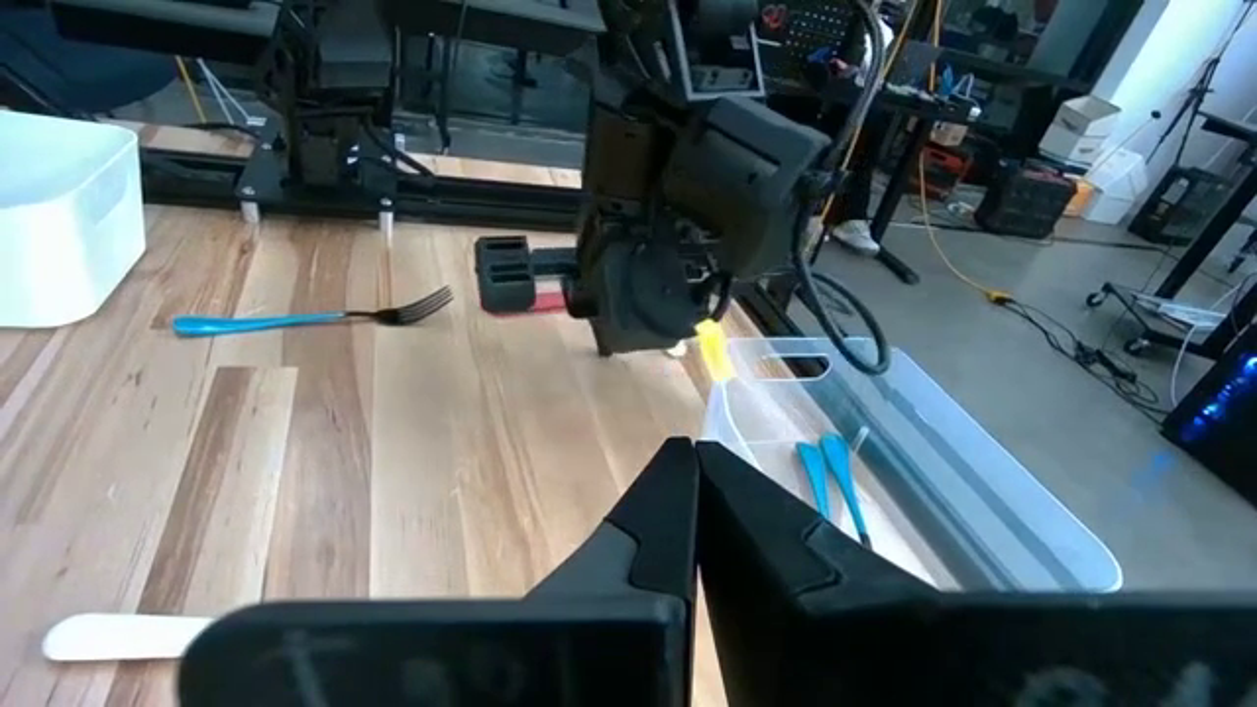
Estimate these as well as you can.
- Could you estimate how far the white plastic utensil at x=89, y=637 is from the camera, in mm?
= 240
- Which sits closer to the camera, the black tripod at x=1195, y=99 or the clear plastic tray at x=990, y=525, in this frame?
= clear plastic tray
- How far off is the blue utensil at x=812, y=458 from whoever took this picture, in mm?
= 424
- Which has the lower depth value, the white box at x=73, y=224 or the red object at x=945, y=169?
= white box
